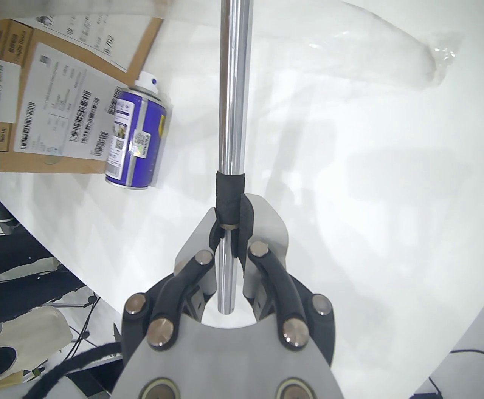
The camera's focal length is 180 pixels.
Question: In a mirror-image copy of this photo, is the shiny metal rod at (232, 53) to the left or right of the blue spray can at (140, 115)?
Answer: left

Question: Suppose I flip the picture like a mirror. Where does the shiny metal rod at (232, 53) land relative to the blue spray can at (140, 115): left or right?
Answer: left

